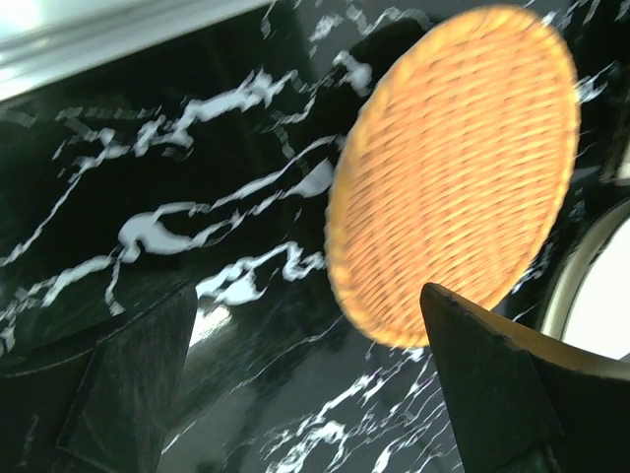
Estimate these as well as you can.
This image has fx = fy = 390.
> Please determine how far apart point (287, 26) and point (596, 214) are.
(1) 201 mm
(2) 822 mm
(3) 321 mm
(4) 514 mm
(3) 321 mm
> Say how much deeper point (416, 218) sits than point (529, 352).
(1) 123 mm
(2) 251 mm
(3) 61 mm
(1) 123 mm
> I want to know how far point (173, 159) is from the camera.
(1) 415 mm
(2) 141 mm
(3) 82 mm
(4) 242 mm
(2) 141 mm
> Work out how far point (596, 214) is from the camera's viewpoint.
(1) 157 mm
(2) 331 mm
(2) 331 mm
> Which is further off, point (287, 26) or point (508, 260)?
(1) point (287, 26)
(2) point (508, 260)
(2) point (508, 260)
